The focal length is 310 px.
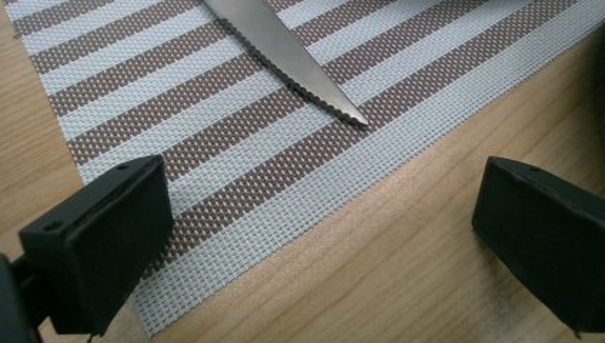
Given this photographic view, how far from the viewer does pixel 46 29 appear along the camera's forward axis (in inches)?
4.95

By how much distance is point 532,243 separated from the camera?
6.8 cm

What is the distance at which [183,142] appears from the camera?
105 millimetres

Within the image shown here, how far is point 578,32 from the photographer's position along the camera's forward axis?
127mm

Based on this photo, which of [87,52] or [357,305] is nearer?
[357,305]

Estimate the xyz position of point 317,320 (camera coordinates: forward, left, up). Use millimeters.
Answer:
(84, -5, -41)

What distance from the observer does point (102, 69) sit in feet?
0.386

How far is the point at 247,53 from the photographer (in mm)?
121

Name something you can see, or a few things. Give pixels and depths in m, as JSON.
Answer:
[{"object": "knife", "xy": [286, 49], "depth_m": 0.118}]

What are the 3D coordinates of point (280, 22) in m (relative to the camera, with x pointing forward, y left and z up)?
(0.123, 0.008, 0.060)

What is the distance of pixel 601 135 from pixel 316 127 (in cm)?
10.1

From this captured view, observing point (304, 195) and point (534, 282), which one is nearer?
point (534, 282)

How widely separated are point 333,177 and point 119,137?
7.5 centimetres

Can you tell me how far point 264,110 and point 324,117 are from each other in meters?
0.022

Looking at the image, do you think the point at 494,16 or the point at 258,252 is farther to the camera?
the point at 494,16

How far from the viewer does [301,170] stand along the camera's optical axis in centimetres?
10.1

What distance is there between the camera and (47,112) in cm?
11.0
